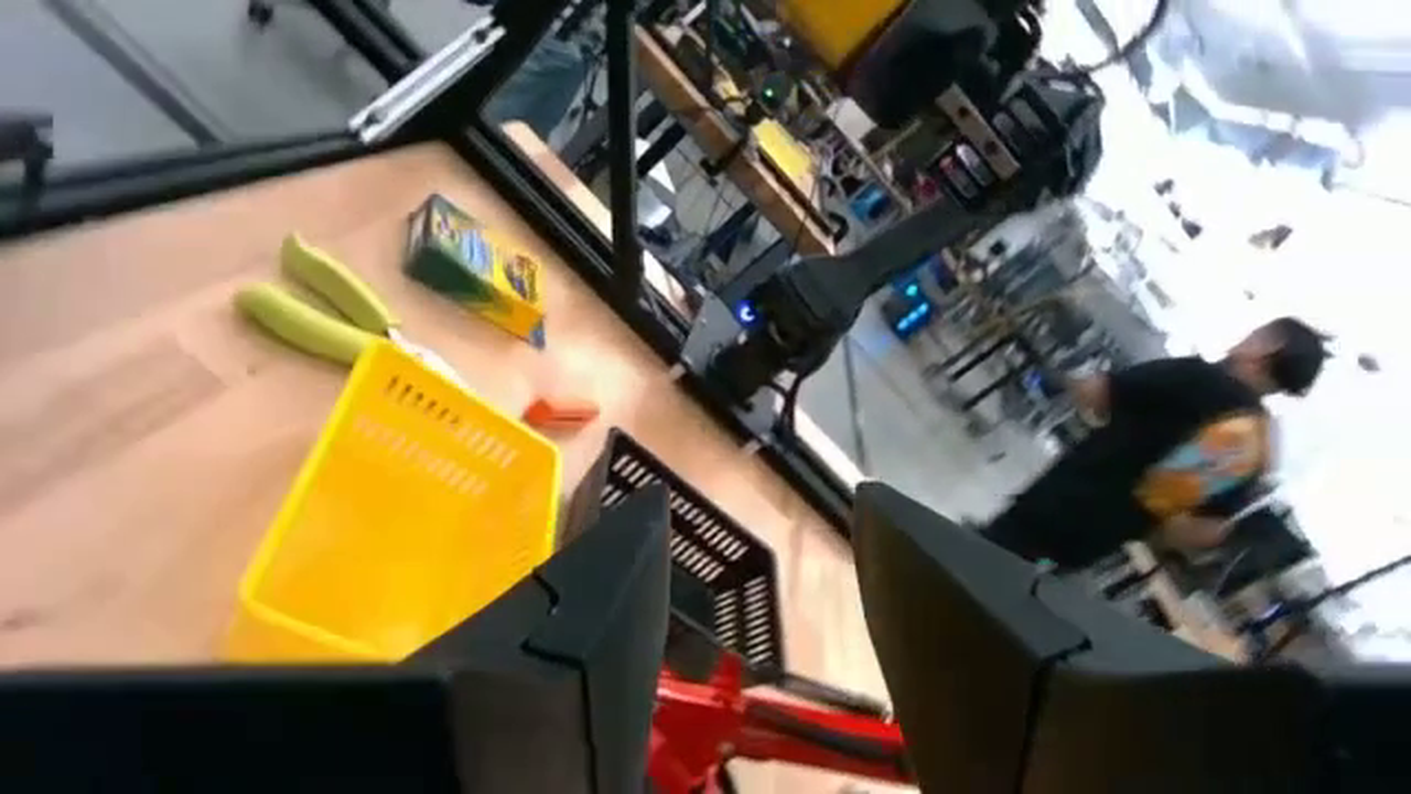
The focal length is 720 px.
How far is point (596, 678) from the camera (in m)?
0.060
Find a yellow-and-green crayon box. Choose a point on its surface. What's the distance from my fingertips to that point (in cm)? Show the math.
Where the fingertips would meet: pixel (771, 515), depth ~ 10.9 cm
Yellow-and-green crayon box: pixel (468, 263), depth ~ 48.9 cm
Forward = object depth - fingertip depth = 48.9 - 10.9 = 38.0 cm
Right of the fingertips ~ -17.0 cm
Down from the fingertips ~ -10.7 cm
Distance = sqrt(forward**2 + right**2 + down**2) = sqrt(38.0**2 + (-17.0)**2 + (-10.7)**2) = 43.0 cm
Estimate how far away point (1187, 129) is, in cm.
378.8
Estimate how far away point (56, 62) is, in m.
1.414
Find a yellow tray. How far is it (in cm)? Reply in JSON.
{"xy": [413, 521], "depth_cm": 35.5}
